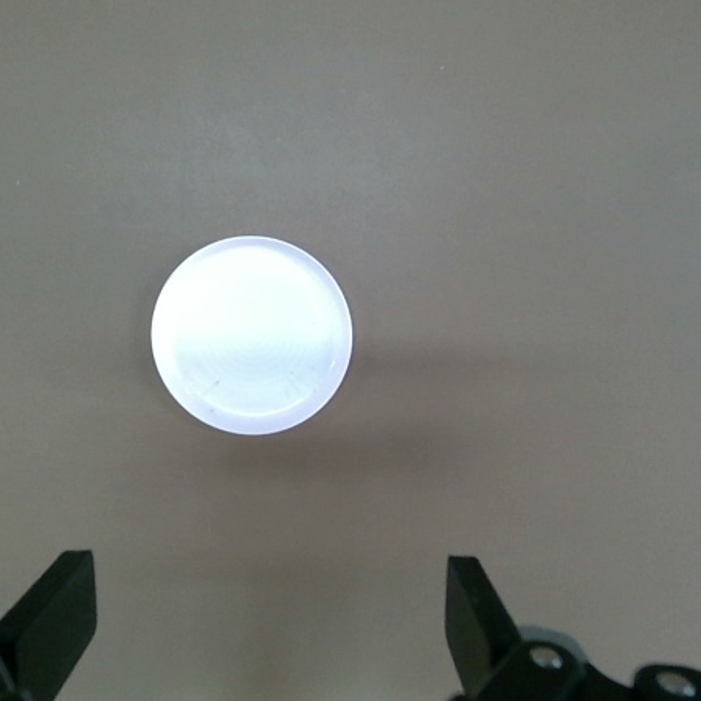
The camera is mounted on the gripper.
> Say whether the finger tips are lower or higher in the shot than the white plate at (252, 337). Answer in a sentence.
In the shot, the finger tips appear lower than the white plate at (252, 337).
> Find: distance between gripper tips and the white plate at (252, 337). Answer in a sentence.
The fingertips are 16.2in from the white plate at (252, 337).
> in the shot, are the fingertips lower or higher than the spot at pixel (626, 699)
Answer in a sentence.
The fingertips are higher in the shot.
